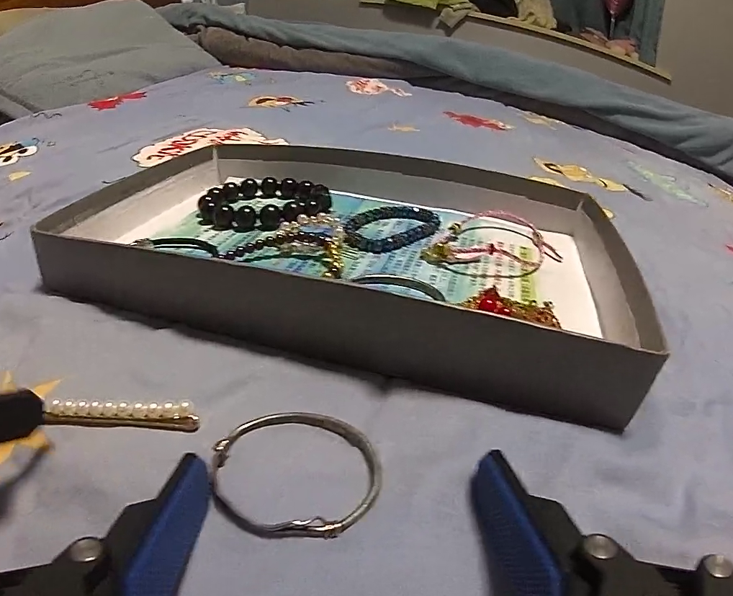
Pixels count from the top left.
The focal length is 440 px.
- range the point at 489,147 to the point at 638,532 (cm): 52
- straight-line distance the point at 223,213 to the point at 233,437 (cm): 17
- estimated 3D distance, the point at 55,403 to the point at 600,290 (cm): 25
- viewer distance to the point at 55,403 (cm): 13
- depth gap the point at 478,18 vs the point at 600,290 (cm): 168
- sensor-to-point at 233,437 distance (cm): 13
